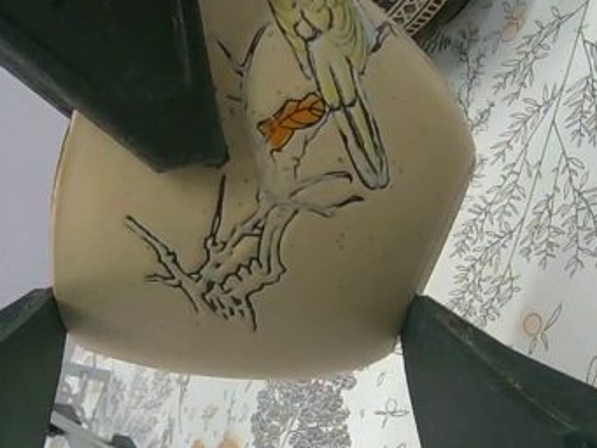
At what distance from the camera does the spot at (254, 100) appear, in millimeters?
around 123 millimeters
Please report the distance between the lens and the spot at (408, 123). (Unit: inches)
around 5.2 inches
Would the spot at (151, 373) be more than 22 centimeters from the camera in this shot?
yes
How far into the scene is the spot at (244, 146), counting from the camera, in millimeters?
around 124 millimeters
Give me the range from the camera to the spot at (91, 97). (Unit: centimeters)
around 11.0 centimeters
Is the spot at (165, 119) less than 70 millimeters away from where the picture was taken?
no
